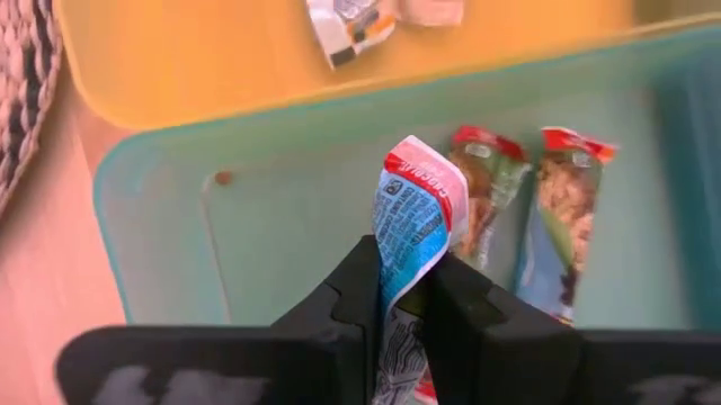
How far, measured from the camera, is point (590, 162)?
0.17 m

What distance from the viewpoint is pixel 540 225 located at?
0.17 metres

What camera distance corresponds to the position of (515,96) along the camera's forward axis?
18.9 cm

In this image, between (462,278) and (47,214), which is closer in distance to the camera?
(462,278)

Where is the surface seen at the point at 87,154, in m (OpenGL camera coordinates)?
(-0.133, 0.023, -0.173)

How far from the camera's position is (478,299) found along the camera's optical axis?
0.07m

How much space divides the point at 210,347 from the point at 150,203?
170 mm

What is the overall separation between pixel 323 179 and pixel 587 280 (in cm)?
15.3

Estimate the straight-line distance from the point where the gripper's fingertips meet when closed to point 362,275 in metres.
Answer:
0.03

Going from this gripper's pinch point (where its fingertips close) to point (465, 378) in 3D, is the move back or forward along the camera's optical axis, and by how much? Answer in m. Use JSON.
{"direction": "back", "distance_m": 0.044}

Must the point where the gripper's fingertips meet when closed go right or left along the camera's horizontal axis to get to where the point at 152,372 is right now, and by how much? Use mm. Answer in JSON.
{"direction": "left", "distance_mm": 29}

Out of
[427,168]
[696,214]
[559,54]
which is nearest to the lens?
[427,168]

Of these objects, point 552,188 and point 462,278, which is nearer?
point 462,278

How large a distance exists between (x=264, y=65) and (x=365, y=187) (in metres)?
0.08

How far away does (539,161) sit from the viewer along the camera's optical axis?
0.599 ft

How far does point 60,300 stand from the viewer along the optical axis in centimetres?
17.0

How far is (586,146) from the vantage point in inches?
6.92

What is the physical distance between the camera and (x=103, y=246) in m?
0.17

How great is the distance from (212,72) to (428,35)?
11.4 cm

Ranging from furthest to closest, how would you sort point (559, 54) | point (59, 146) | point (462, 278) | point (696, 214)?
point (696, 214)
point (59, 146)
point (559, 54)
point (462, 278)

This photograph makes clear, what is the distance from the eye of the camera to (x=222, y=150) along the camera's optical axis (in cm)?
17.8

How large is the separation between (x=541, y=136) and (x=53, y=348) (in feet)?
0.87

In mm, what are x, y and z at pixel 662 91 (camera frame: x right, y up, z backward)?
(165, 60, -194)

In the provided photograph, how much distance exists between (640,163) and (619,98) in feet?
0.13

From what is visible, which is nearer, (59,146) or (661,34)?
(661,34)

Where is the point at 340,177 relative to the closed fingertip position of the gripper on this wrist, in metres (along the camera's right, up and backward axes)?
(-0.021, 0.031, -0.074)

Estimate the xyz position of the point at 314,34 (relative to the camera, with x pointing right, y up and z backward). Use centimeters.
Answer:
(-2.4, 8.7, -18.8)
